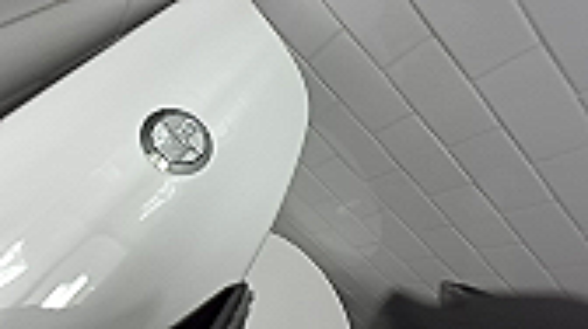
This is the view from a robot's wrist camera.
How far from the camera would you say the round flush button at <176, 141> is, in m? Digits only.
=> 0.257
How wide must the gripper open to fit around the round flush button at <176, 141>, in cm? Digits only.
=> 5.6
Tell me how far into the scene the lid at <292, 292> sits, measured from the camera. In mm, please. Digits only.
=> 708
